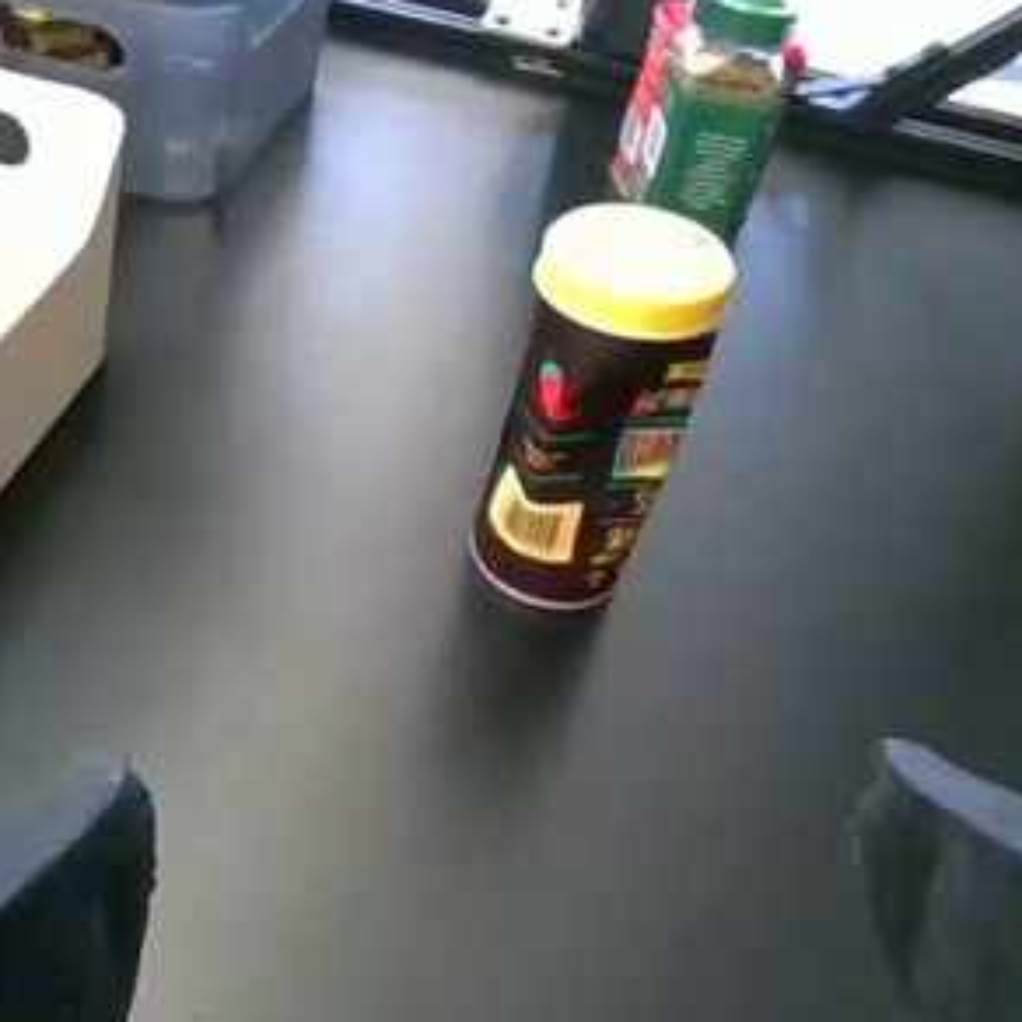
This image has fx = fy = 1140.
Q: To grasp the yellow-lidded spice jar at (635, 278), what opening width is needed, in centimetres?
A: 4.5 cm
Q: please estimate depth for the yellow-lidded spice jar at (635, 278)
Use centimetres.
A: 27.3 cm
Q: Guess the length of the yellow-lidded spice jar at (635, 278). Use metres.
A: 0.115 m
